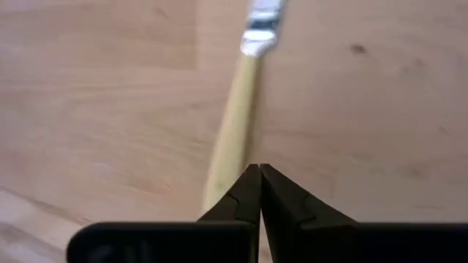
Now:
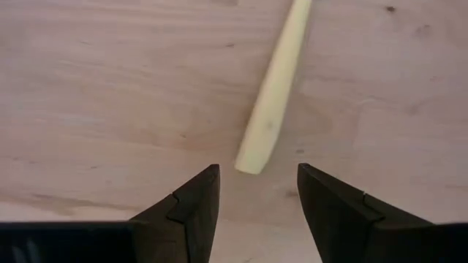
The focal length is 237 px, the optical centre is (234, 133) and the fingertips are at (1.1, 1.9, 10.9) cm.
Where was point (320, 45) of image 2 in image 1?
[278, 98]
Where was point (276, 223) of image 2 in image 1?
out of view
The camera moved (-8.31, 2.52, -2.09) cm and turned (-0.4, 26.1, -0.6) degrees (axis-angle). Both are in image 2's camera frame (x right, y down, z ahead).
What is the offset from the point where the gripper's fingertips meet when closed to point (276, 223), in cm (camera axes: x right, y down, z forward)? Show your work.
Same point in image 1: out of view, so can't triangulate
Depth by eye ≈ 17.7 cm
Right of the camera = (x - centre x) × depth / focal length = (276 - 234) × 17.7 / 237 = 3.1 cm
Down from the camera = (y - centre y) × depth / focal length = (223 - 133) × 17.7 / 237 = 6.7 cm
From the fingertips = (right, down, depth) - fingertips = (3.1, 6.7, 17.7) - (1.1, 1.9, 10.9) = (2.0, 4.8, 6.8) cm
Would closing now pinch that exact spot? no
